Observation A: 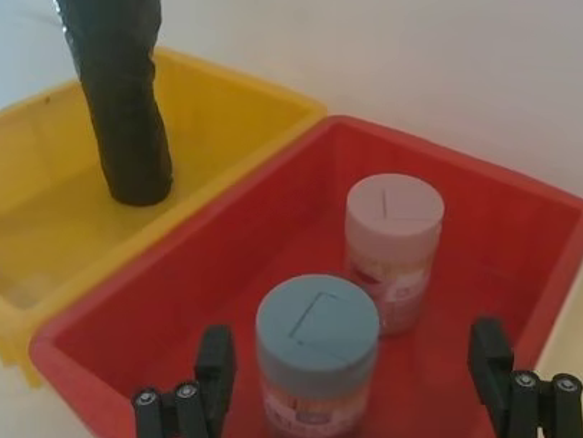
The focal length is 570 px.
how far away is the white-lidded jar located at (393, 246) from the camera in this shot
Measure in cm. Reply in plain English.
Roughly 27.2cm.

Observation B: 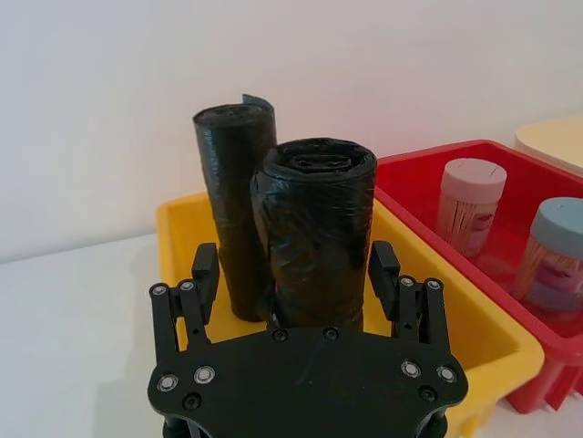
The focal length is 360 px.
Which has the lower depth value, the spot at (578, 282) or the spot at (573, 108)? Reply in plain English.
Looks like the spot at (578, 282).

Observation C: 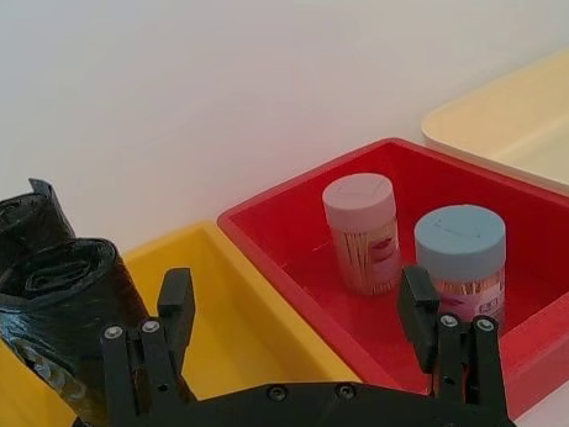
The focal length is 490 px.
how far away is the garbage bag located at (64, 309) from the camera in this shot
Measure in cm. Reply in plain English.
Somewhere near 17.5cm.

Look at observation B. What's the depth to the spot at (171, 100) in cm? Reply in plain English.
Around 33.3cm.

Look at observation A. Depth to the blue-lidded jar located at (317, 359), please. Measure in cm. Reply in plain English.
That's 21.1cm.

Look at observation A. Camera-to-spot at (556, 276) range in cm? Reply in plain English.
It's 25.6cm away.

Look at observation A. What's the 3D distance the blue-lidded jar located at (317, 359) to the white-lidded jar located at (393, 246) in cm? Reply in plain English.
Approximately 8.3cm.

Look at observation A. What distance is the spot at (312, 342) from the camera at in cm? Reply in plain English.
21.6cm or so.

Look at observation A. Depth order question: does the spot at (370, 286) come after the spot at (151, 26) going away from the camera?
No.

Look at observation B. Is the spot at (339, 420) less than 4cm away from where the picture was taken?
No.

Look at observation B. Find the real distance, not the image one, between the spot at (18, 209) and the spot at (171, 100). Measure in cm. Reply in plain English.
That's roughly 17.8cm.

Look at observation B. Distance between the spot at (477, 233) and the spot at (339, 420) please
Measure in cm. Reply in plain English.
About 30.2cm.

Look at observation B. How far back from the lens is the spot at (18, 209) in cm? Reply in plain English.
Roughly 33.6cm.

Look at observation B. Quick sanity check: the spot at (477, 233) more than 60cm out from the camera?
No.

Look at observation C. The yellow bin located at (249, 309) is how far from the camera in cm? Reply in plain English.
34.6cm or so.

